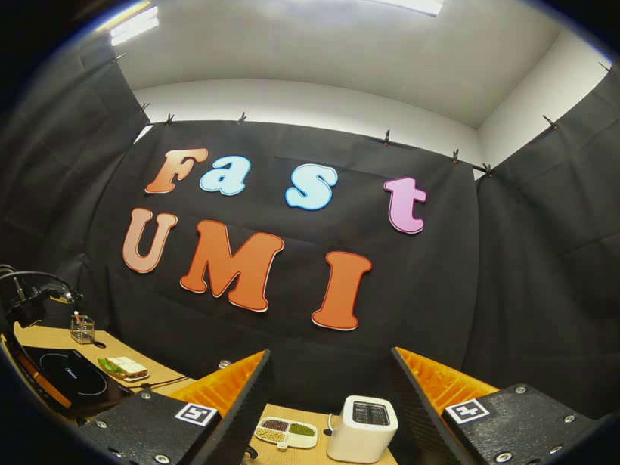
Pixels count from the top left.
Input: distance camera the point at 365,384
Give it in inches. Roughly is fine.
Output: 25 inches
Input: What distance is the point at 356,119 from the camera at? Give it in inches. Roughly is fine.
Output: 74 inches
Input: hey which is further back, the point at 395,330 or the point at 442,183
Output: the point at 442,183
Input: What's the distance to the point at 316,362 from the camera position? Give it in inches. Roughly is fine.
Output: 27 inches
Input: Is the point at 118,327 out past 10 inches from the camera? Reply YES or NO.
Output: YES
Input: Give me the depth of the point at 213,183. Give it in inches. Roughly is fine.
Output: 36 inches
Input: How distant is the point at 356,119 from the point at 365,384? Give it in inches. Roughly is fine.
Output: 81 inches
